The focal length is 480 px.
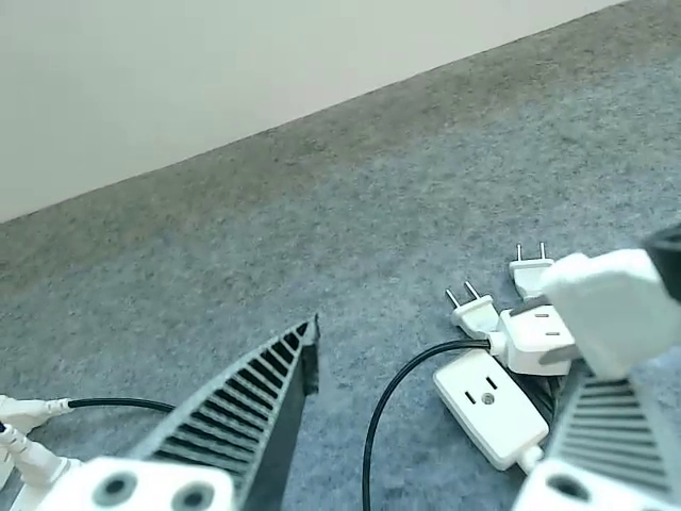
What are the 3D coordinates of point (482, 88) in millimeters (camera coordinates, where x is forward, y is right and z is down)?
(439, 130, -153)

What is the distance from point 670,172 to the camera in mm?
311

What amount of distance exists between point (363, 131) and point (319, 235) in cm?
13.6

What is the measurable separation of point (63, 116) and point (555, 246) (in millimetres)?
428

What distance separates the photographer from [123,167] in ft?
1.573

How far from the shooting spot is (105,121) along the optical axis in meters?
0.449

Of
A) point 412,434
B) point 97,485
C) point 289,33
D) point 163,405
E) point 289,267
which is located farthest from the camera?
point 289,33

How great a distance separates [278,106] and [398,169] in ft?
0.498

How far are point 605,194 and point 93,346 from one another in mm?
360

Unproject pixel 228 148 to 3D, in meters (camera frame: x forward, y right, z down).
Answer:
(0.484, -0.112, -0.109)

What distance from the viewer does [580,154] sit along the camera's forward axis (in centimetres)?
34.5

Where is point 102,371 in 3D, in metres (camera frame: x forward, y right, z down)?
(0.318, -0.156, 0.075)

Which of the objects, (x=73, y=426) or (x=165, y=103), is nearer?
(x=73, y=426)

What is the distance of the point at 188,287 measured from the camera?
0.353 metres

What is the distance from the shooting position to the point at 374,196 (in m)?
0.372

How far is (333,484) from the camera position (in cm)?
22.9

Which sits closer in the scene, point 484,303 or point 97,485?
point 97,485

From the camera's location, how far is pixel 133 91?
0.435 metres

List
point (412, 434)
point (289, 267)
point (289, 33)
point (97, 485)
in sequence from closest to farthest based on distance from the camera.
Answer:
point (97, 485) < point (412, 434) < point (289, 267) < point (289, 33)

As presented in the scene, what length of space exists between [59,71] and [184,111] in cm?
10.6

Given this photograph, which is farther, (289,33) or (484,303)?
(289,33)

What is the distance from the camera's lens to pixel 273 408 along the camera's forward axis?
9.8 centimetres

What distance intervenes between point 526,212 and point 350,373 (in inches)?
6.25
